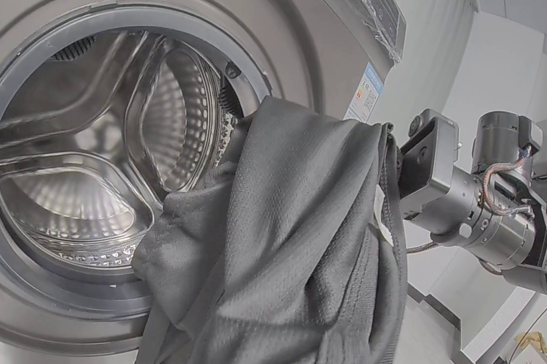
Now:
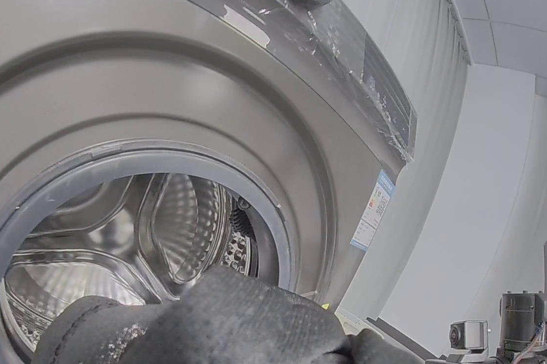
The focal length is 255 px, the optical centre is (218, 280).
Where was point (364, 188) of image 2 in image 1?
[351, 76]
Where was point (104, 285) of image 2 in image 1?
[93, 192]
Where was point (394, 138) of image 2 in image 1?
[381, 33]
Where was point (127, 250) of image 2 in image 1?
[115, 156]
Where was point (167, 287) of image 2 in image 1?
[158, 195]
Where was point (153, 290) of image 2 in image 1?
[143, 198]
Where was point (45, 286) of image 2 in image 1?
[34, 196]
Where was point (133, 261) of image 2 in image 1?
[122, 167]
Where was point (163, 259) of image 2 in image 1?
[152, 165]
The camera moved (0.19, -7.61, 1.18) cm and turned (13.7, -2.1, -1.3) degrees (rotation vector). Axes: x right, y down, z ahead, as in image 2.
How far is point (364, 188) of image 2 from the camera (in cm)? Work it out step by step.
Same point in image 1: (351, 76)
Lens distortion: too large to triangulate
Estimated depth ≈ 28.4 cm
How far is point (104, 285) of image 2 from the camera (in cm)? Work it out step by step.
Same point in image 1: (93, 192)
Lens distortion: too large to triangulate
Estimated depth ≈ 49.9 cm
